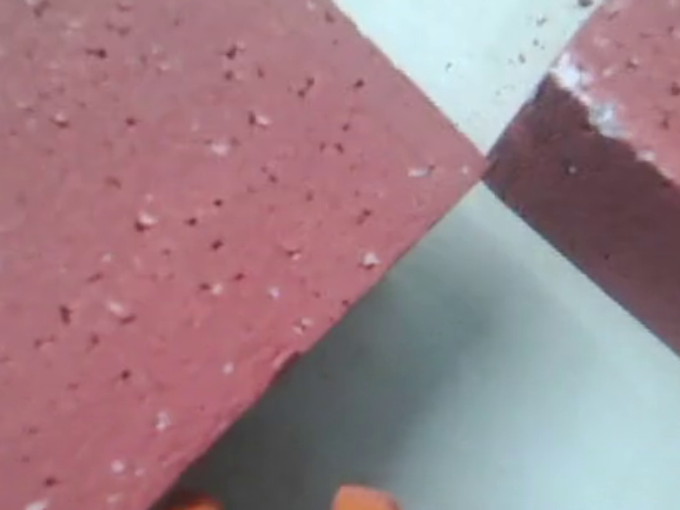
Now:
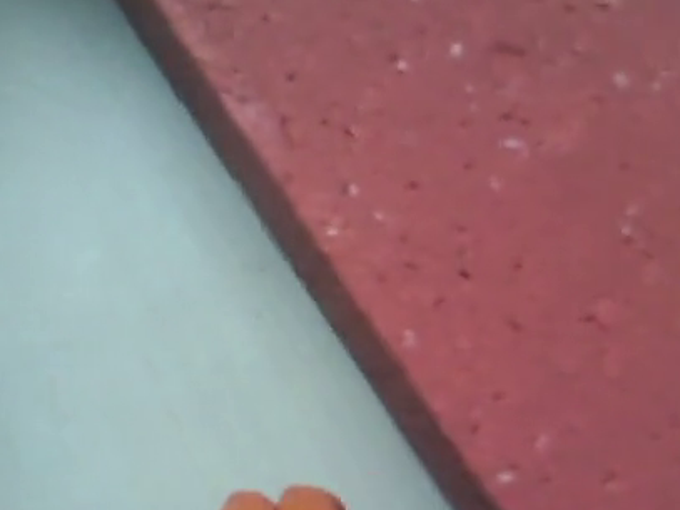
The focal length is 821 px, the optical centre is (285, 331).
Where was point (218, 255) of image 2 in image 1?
out of view
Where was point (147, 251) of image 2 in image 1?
out of view
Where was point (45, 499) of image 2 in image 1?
out of view
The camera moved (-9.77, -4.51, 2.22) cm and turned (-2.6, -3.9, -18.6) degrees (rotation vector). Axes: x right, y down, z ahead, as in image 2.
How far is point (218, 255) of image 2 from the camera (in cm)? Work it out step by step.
Match in image 1: out of view, so can't triangulate
Depth: about 16.1 cm
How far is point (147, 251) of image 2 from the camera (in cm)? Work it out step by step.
Match in image 1: out of view, so can't triangulate
Depth: about 16.1 cm
